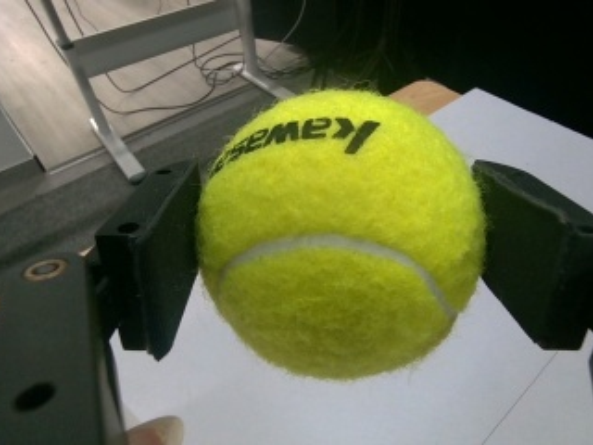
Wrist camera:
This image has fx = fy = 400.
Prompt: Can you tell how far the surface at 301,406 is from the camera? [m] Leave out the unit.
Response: 0.31

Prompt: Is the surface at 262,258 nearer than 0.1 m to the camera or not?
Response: yes

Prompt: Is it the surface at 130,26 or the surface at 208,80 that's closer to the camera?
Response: surface at 130,26

